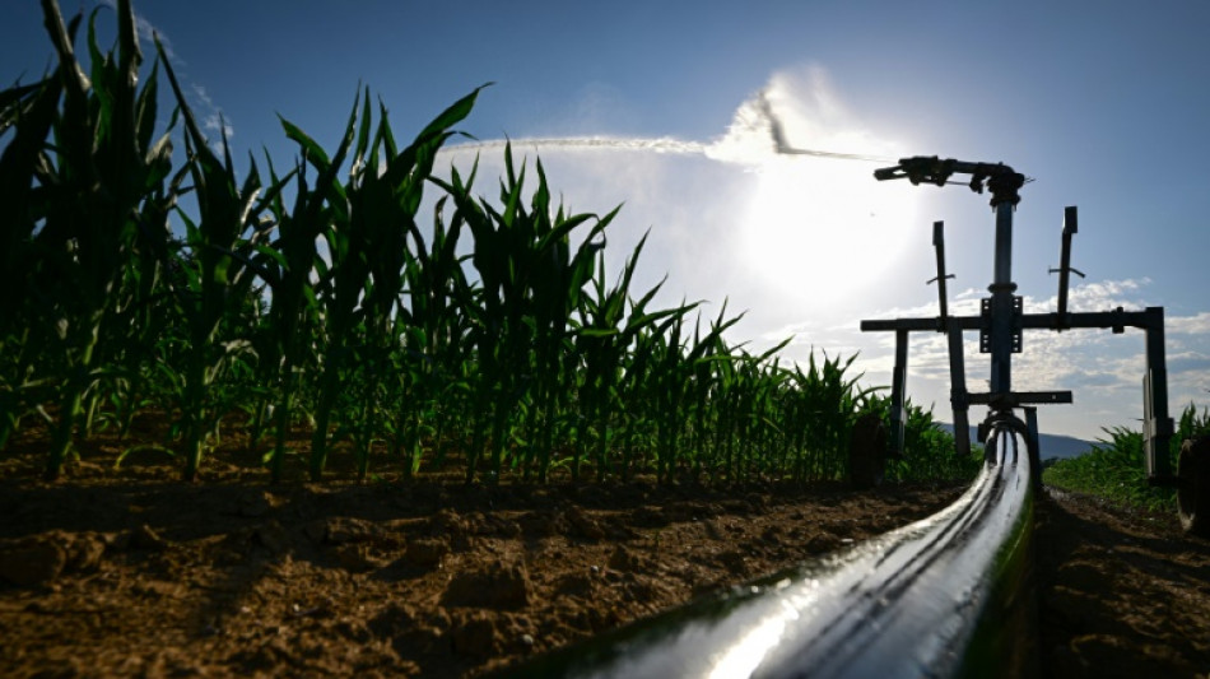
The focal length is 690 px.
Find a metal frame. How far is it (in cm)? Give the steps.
Position in the image: (1011, 328)
Edges: (876, 172), (1157, 483)
Apparent size = √((1157 − 876)² + (483 − 172)²) = 419 px
Real size ≈ 248.7 cm
Depth = focal length × real size / apparent size = 690 × 248.7 / 419 = 409.6 cm
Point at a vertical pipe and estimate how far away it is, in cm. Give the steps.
Position in the image: (1001, 302)
Edges: (1001, 391), (1004, 200)
Apparent size = √((1004 − 1001)² + (391 − 200)²) = 191 px
Real size ≈ 115.6 cm
Depth = focal length × real size / apparent size = 690 × 115.6 / 191 = 417.6 cm
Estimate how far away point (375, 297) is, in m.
1.799
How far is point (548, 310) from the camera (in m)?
1.973
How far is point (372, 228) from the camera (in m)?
1.741
